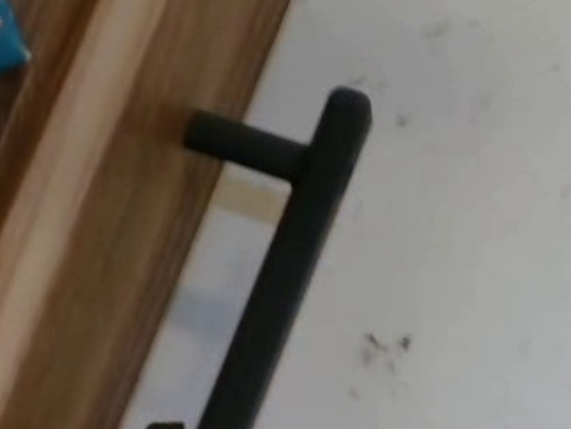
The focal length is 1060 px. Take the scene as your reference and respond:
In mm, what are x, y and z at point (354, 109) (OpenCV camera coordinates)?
(22, -33, 342)

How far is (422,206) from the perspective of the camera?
0.404 m

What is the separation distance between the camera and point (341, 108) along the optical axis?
341mm

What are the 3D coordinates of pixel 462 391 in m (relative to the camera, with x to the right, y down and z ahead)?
(0.063, 0.063, 0.382)

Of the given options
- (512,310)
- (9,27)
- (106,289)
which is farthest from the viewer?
(512,310)

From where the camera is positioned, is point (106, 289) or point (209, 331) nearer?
point (106, 289)

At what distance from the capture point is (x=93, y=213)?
30.5 centimetres

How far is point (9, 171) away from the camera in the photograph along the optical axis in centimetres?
28.5

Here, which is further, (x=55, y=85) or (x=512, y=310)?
(x=512, y=310)

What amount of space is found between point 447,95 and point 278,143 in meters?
0.096

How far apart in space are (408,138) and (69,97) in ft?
0.532

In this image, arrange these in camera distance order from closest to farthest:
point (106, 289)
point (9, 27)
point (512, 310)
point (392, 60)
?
point (9, 27), point (106, 289), point (512, 310), point (392, 60)

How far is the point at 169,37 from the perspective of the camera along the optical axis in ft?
1.049

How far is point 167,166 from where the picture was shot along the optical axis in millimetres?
352

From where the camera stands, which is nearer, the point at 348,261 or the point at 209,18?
the point at 209,18

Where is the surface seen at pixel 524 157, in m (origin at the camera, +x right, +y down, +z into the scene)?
(0.088, -0.021, 0.402)

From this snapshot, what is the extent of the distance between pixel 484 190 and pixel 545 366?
69 mm

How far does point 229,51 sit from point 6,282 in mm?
132

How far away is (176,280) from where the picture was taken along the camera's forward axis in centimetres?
40.4

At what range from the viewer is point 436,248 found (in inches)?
15.68

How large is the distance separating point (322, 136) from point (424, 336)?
0.306ft

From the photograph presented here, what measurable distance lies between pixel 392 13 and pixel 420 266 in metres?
0.104

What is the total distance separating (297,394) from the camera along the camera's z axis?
0.392 m
